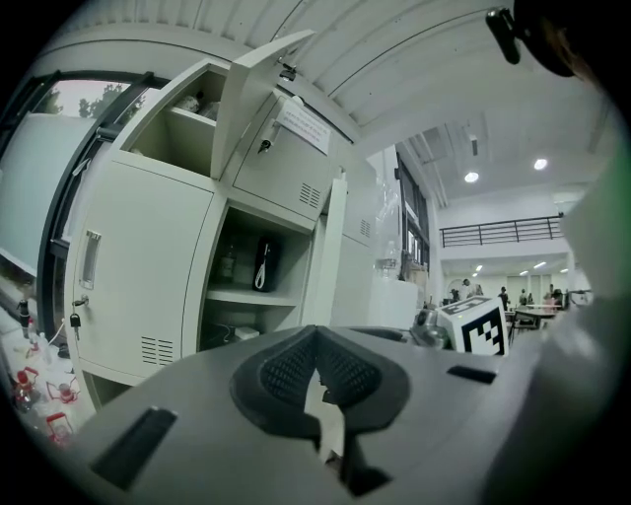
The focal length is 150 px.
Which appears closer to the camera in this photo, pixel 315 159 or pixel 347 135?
pixel 315 159

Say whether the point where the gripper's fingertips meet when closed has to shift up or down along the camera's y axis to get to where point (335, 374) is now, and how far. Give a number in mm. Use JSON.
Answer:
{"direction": "down", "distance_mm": 26}

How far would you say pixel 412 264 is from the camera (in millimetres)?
2049

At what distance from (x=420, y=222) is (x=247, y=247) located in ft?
16.587

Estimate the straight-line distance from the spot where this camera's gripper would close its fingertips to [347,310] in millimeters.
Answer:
438

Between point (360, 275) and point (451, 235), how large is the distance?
6.563 meters

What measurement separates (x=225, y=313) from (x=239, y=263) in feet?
0.811

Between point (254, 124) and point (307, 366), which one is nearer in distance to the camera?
point (307, 366)

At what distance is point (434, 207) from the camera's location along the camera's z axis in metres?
4.541

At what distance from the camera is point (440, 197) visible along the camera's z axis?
4701 mm

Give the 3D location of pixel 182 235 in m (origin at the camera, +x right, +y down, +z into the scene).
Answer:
(-0.255, -0.034, 0.233)

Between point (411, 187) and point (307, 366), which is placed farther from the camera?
point (411, 187)

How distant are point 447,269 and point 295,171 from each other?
6567 millimetres

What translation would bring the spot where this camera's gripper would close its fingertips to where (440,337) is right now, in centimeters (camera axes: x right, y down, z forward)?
(11.6, 3.1, 0.0)

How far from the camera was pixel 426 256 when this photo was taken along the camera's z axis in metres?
4.147

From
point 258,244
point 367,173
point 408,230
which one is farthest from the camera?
point 408,230

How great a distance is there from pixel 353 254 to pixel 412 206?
4323mm

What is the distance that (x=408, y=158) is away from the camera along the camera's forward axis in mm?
3393

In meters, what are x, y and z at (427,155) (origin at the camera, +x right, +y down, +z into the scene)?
(3.343, -2.896, 3.348)

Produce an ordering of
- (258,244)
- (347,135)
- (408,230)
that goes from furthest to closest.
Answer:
(408,230)
(347,135)
(258,244)

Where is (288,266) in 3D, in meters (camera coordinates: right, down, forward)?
(-0.095, 0.051, 0.527)

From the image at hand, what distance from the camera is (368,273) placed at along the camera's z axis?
0.598 m

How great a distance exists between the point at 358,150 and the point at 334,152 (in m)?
1.237

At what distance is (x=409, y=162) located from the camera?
3.506 m

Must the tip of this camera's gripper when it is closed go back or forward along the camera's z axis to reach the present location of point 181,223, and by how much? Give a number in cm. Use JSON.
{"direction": "forward", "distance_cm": 12.2}

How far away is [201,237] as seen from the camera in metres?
0.256

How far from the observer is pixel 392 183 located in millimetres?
1971
